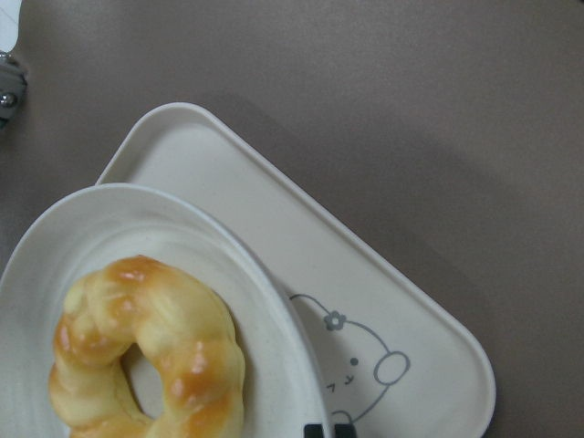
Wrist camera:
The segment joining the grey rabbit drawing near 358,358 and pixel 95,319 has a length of 0.12 m.
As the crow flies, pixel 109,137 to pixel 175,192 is 0.06 m.
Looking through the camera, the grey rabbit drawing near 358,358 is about 0.20 m away.
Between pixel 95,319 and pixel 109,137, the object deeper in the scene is pixel 109,137.
